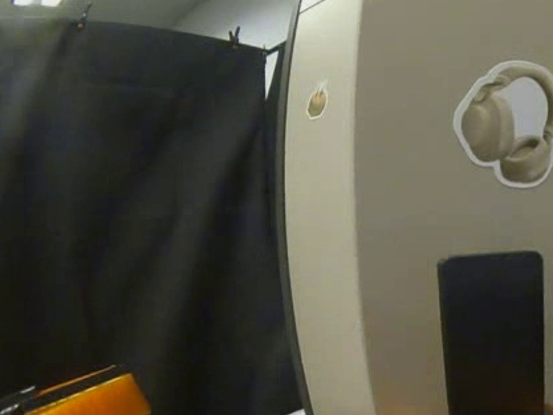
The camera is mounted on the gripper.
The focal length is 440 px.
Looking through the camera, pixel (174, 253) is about 98.5 centimetres away.
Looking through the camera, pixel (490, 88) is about 12.7 centimetres away.
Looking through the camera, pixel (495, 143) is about 12.5 centimetres away.
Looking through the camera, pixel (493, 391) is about 9.7 centimetres away.
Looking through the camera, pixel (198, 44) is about 113.3 centimetres away.
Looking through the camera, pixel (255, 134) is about 116.4 centimetres away.
